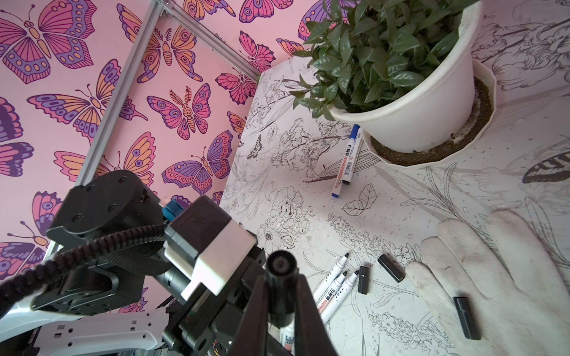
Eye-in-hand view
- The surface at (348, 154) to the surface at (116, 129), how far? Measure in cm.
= 67.1
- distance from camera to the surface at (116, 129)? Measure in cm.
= 60.8
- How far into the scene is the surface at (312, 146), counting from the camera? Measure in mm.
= 469
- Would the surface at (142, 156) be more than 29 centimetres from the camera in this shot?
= Yep.
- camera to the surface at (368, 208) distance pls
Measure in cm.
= 32.9
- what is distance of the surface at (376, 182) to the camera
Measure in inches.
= 13.0
